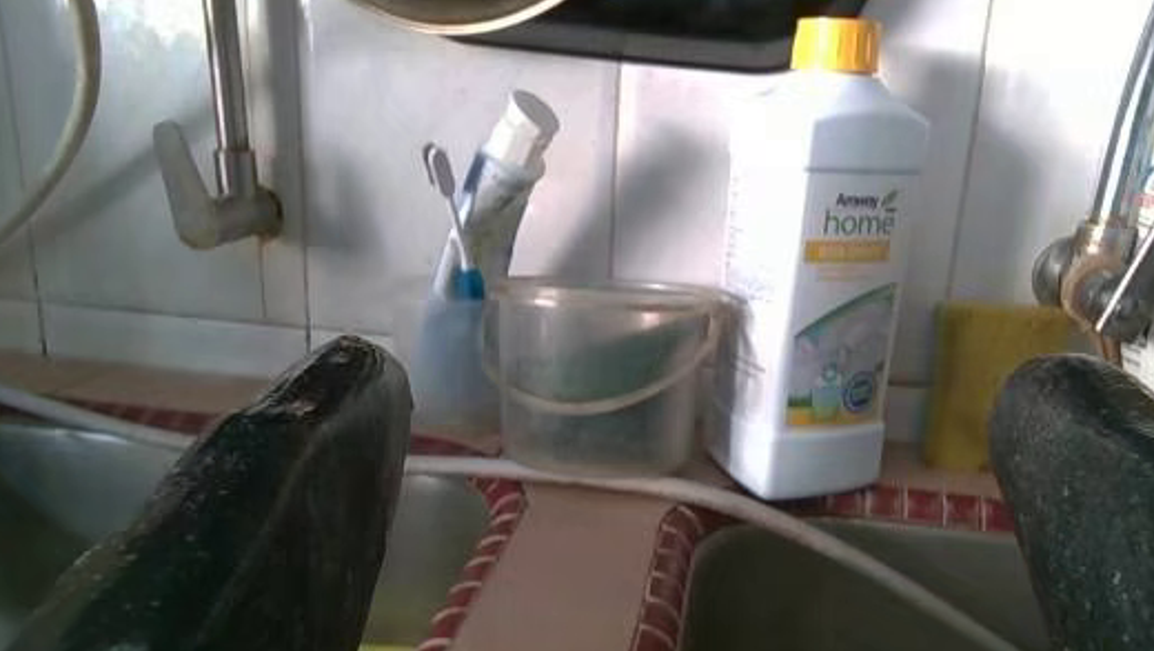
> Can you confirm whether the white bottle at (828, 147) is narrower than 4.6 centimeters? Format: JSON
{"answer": false}
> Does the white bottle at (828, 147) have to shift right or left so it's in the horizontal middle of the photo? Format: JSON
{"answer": "left"}
